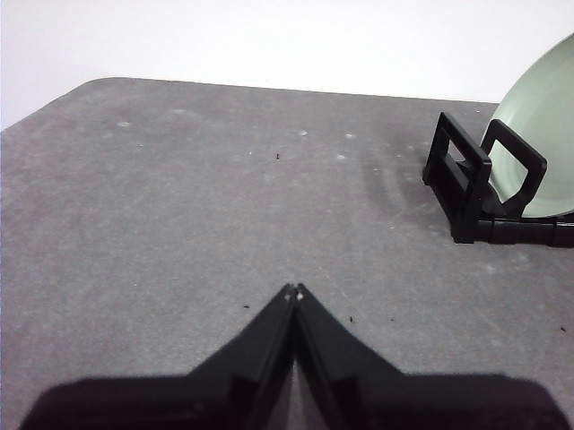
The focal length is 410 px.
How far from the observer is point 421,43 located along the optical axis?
662 mm

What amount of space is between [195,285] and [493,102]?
2.099 ft

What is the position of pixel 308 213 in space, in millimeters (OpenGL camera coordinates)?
(14, 2, -379)

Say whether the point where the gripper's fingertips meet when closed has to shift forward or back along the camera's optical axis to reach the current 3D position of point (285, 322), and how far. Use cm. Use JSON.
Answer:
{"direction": "back", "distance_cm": 2.6}

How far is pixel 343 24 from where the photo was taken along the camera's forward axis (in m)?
0.649

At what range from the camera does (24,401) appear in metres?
0.213

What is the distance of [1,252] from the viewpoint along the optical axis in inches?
12.17

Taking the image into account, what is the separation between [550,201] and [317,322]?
0.334 meters

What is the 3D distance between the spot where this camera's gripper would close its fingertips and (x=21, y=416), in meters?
0.175

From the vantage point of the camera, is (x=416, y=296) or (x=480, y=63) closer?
(x=416, y=296)

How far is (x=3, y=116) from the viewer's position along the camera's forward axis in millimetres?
715

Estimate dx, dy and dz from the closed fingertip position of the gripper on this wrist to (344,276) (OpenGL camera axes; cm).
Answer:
(3.9, -2.0, -17.7)

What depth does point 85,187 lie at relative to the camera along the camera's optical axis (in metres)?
0.393

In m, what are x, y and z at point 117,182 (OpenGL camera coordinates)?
(-0.175, 0.033, -0.405)

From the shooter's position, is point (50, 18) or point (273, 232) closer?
point (273, 232)

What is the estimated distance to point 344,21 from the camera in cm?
64.7

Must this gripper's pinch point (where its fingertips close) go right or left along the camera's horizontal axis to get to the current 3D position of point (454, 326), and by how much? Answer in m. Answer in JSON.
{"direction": "right", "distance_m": 0.108}

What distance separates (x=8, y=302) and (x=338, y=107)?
50.3 cm

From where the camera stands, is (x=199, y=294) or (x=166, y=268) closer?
(x=199, y=294)

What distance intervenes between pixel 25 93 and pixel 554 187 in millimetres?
802

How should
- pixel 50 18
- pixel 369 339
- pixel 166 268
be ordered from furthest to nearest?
pixel 50 18, pixel 166 268, pixel 369 339

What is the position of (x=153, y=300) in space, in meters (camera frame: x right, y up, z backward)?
(-0.095, -0.058, -0.278)

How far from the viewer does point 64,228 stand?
33.8 centimetres

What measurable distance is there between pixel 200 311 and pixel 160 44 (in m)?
0.548

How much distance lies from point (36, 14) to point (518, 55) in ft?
2.561

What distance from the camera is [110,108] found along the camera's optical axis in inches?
22.61

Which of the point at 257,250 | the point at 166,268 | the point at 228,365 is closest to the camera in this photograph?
the point at 228,365
